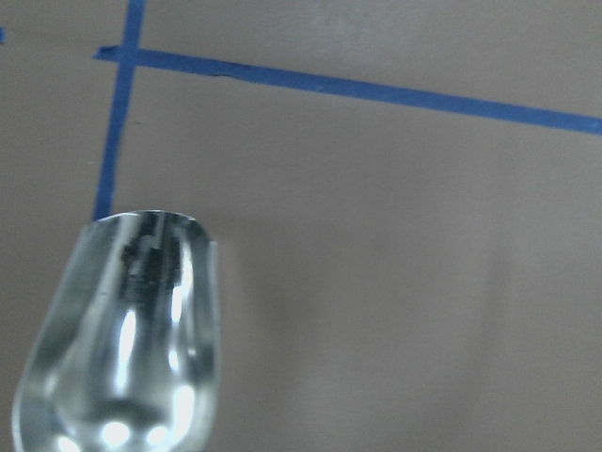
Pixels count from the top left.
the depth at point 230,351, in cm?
The depth is 26.0 cm.
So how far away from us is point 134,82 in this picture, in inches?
10.0 in, roughly.
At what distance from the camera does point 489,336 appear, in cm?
It's roughly 26.7 cm from the lens.
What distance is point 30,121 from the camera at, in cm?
25.2 cm or so.
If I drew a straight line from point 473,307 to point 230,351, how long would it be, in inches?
My estimate is 5.9 in.
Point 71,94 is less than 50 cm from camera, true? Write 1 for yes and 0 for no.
1
